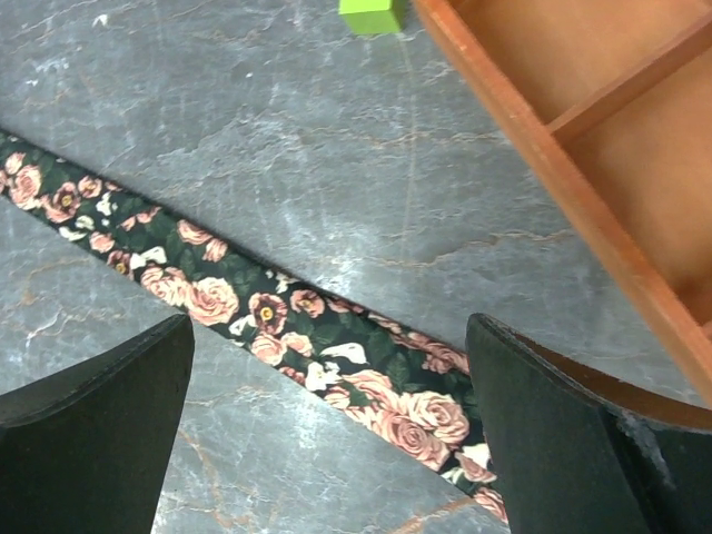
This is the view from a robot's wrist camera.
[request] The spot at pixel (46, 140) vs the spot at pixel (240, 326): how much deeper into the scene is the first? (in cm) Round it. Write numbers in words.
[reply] Six centimetres
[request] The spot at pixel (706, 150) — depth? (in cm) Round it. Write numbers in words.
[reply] Twenty centimetres
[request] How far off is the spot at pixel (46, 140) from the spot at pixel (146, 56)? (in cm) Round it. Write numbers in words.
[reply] Ten centimetres
